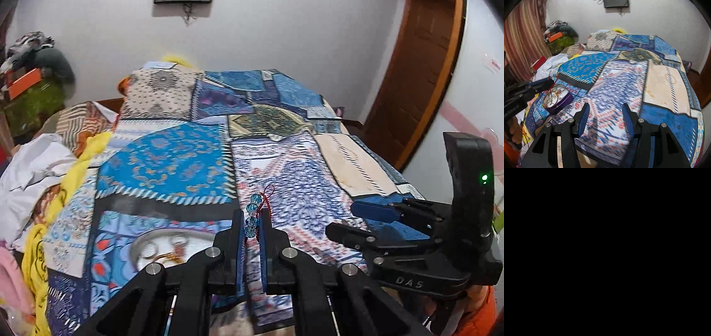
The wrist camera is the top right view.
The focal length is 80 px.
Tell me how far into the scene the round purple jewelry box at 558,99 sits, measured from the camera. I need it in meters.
About 0.208 meters.

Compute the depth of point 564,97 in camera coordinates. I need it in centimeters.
About 19.8 centimeters.

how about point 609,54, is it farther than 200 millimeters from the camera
Yes.

